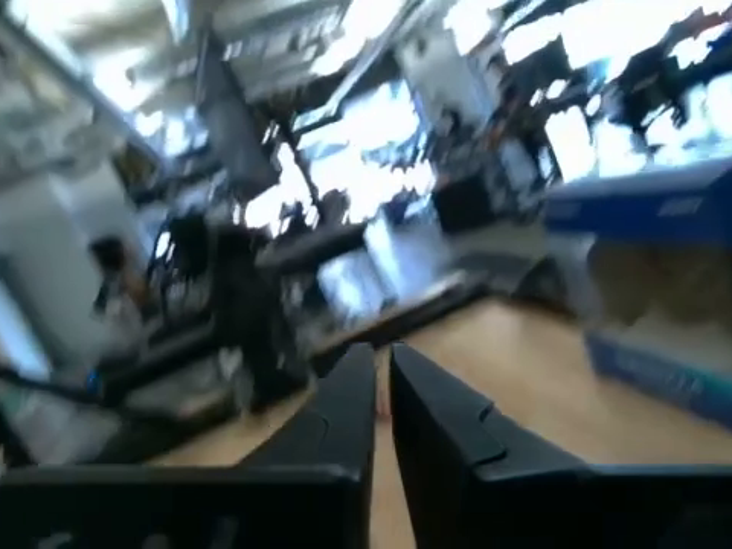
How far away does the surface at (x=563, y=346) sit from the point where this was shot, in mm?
551 mm
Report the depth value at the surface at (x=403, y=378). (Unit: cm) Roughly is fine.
9 cm
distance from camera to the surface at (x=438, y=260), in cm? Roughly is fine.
447 cm
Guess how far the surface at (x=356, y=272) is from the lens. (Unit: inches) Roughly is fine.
154 in
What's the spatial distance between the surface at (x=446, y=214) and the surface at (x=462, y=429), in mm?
4988 mm
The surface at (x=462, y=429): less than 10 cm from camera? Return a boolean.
true
